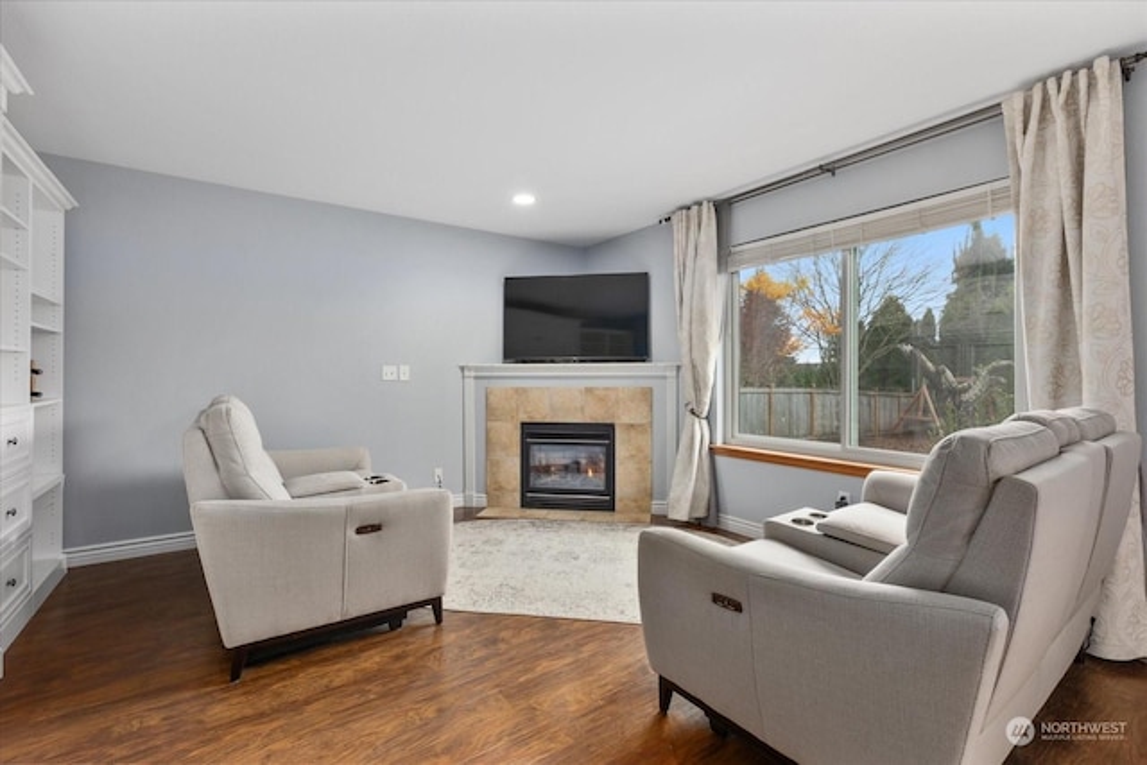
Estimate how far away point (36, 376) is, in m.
2.832
